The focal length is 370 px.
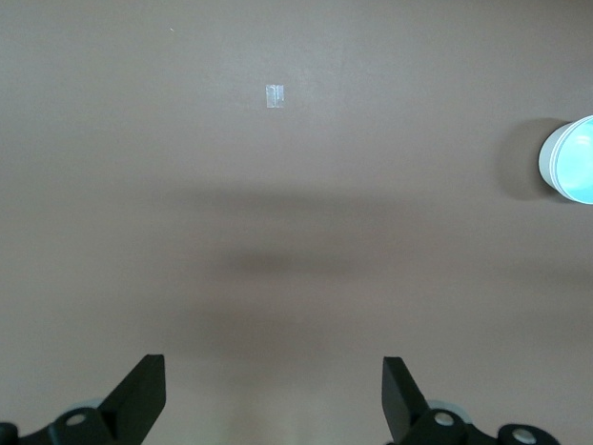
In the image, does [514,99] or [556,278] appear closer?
[514,99]

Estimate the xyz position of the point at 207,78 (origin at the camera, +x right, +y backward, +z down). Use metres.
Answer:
(-0.123, -0.511, -0.199)

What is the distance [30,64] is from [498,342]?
0.83 meters

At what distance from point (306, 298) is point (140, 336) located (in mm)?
289

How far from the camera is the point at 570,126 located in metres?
0.49

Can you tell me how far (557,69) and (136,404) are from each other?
626 mm

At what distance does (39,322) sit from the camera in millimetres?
617

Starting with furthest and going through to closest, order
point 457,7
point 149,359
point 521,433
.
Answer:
point 457,7
point 149,359
point 521,433

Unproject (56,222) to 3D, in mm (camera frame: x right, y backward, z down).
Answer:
(-371, -568, 0)

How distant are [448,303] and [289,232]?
11.32 inches

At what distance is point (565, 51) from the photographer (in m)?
0.50

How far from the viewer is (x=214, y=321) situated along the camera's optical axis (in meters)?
0.61

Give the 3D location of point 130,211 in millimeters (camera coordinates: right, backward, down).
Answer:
(-254, -563, -17)

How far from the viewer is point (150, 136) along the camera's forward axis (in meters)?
0.53

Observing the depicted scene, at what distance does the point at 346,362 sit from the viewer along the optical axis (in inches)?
24.94

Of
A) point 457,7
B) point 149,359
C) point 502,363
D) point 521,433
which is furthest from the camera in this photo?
point 502,363

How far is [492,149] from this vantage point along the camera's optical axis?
0.54 metres

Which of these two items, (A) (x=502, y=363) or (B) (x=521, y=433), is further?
(A) (x=502, y=363)

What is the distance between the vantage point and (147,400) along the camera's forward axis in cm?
13.3

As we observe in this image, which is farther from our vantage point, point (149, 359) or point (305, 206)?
point (305, 206)

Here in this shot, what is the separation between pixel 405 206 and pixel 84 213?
1.610 ft

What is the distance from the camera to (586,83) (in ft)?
1.67

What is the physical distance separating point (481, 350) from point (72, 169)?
719 millimetres
